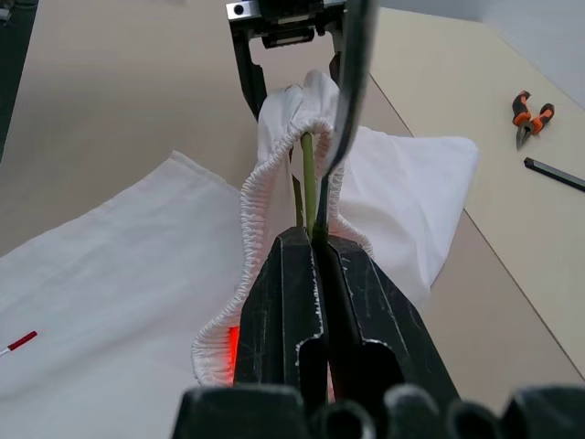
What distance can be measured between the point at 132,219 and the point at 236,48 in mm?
146

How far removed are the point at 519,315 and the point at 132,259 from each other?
308mm

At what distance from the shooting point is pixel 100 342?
0.721 feet

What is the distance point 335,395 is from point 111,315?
0.206m

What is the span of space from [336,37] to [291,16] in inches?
1.69

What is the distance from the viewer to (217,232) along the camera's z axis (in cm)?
28.0

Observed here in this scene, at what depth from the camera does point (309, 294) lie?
0.064m

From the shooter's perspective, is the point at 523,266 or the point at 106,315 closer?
the point at 106,315

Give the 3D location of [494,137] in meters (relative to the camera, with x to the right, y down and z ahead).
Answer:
(0.259, -0.100, 0.445)

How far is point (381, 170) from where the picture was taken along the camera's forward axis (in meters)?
0.329

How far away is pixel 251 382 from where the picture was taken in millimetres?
57

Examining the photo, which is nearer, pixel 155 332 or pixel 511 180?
pixel 155 332

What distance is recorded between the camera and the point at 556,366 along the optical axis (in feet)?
0.888

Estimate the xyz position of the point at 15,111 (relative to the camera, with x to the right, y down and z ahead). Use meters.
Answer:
(-0.241, -0.095, 0.317)

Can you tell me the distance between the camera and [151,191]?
290 mm

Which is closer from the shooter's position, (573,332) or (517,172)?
(573,332)

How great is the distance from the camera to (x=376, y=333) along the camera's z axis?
5.9 cm
